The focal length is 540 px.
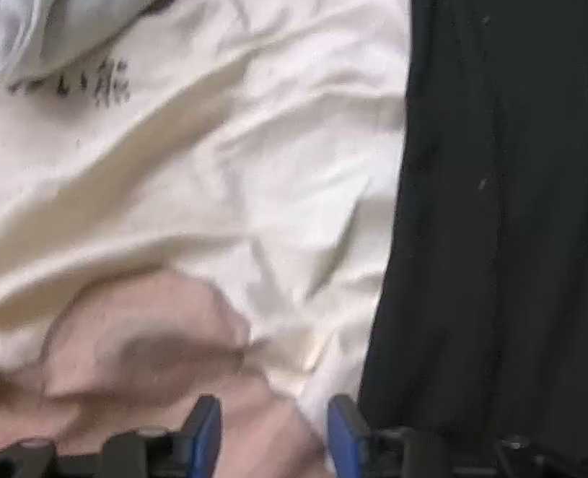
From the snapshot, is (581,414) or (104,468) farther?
(581,414)

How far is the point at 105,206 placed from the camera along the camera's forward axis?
0.20 metres

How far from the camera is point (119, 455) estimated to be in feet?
0.26

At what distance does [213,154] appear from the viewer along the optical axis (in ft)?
0.73

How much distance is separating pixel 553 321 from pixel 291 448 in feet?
0.38

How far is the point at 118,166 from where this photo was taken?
197 millimetres

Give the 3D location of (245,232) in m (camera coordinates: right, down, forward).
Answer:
(-0.019, -0.003, 0.209)

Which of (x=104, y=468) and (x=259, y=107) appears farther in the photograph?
(x=259, y=107)

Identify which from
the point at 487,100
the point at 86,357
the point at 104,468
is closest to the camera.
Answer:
the point at 104,468

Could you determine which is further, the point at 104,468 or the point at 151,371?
the point at 151,371

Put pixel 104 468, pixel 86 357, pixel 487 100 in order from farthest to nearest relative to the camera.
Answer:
pixel 487 100 > pixel 86 357 > pixel 104 468

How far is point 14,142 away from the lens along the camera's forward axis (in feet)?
0.72

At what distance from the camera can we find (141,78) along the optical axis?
23.2 cm

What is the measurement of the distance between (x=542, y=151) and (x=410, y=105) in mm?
65

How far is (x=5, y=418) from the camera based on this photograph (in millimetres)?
168

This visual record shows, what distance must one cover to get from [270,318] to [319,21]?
0.15 metres

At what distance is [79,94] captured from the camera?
23.1 centimetres

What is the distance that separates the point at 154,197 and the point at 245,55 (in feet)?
0.27

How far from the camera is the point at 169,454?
89 millimetres

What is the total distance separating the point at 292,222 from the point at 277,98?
60mm

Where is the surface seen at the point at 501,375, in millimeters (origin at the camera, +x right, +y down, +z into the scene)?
(81, 52, 191)

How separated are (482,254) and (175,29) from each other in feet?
0.57

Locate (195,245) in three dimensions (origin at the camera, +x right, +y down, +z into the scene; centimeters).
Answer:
(-3.7, 0.2, 19.9)
